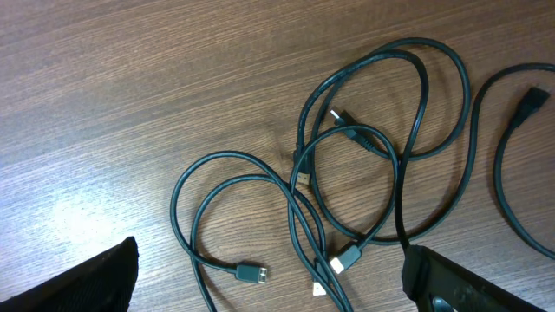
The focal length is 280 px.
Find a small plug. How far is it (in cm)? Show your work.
Pixel: (251, 273)
Edges: (235, 271), (266, 275)
Size in the image = √((266 − 235)² + (275 − 271)²) = 31 px
True size ≈ 2.7 cm
Depth = focal length × true size / size in the image = 280 × 2.7 / 31 = 24.4 cm
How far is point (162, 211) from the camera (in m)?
0.26
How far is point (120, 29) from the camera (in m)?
0.30
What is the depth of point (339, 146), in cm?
26.2
